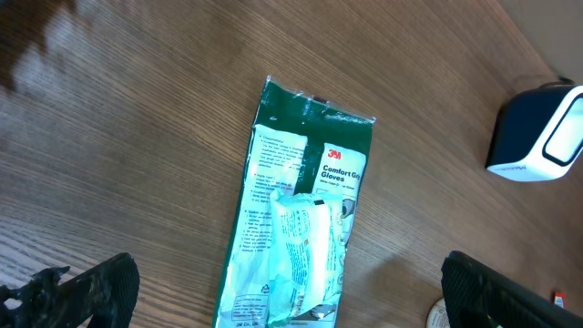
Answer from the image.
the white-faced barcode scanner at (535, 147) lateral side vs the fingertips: right
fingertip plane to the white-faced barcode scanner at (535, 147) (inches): 10.3
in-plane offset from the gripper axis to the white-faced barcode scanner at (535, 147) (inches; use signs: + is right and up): (11.7, -2.6)
